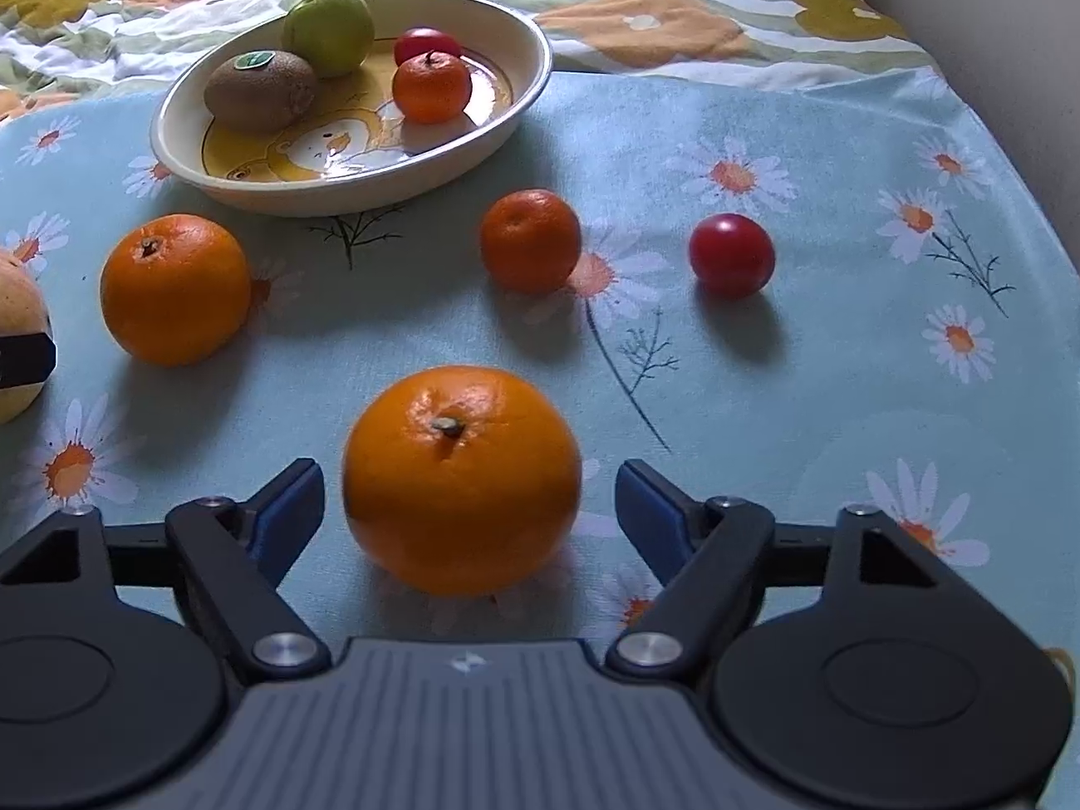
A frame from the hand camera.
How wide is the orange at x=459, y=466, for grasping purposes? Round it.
5 cm
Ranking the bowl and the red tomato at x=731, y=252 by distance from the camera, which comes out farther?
the bowl
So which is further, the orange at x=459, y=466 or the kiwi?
the kiwi
